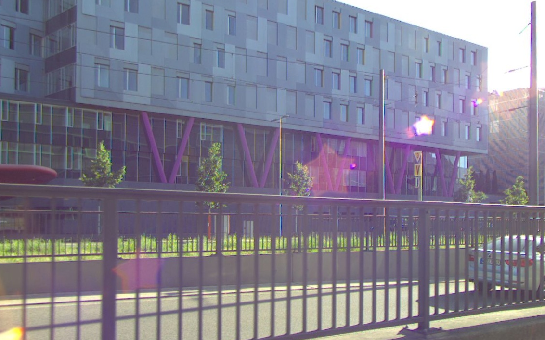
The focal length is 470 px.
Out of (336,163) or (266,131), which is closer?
(266,131)

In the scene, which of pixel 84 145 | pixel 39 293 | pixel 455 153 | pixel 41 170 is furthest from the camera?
pixel 455 153

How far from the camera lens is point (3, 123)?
41288 millimetres

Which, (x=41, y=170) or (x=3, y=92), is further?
(x=3, y=92)

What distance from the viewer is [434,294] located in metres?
3.80

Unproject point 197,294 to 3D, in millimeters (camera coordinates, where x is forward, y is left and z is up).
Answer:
(9633, 1567, -2473)

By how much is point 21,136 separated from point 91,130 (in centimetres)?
609

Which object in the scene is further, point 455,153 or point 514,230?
point 455,153

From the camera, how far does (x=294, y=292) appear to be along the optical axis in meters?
10.7

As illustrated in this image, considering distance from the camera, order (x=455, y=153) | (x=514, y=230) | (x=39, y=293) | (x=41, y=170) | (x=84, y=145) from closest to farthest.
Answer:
(x=514, y=230), (x=39, y=293), (x=41, y=170), (x=84, y=145), (x=455, y=153)

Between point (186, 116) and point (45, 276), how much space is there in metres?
42.0

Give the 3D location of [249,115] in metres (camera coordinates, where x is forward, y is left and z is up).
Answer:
(53.74, 2.67, 5.80)

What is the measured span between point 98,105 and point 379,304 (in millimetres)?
41751

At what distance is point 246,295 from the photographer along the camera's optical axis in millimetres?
9726

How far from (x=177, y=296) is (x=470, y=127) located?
7336cm

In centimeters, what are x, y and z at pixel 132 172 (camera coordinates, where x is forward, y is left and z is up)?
(4715, 1403, -25)

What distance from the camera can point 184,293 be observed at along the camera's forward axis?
9585 millimetres

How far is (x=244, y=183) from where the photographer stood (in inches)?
2076

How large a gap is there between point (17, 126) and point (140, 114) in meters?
11.2

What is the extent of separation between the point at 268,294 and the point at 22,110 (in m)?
45.5

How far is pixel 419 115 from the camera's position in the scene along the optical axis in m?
68.9

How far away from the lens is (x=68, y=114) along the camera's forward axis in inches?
1783

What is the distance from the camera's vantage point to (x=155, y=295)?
935 centimetres
